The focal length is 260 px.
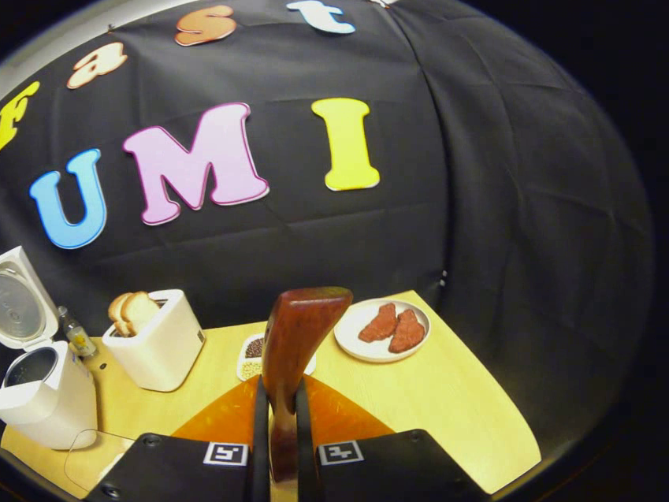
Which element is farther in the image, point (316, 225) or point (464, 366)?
point (316, 225)

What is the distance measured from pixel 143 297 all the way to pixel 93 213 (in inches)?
15.41

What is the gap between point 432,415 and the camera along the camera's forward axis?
0.287m

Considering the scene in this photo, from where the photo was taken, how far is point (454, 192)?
0.756 metres

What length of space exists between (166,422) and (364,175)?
796 millimetres

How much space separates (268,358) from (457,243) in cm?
83.9

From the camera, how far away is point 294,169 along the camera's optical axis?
0.612 metres

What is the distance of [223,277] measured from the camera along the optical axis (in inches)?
25.13

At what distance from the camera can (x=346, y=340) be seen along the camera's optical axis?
47.8 cm

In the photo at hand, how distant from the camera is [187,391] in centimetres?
35.4

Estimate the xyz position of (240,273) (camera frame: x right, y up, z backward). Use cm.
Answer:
(-25.2, -7.0, -65.0)

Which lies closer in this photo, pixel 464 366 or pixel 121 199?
pixel 464 366

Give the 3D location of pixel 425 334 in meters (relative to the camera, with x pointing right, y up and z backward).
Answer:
(0.184, -0.177, -0.448)

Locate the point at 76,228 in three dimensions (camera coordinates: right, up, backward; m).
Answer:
(-0.735, 0.092, -0.440)

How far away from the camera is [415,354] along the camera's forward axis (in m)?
0.428

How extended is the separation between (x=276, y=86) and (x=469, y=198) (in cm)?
67.2

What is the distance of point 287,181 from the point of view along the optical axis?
2.021 ft

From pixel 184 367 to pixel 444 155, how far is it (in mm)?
979

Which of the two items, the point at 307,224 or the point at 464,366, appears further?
the point at 307,224

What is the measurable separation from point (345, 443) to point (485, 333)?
0.880 metres

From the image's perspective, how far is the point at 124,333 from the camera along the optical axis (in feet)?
1.044
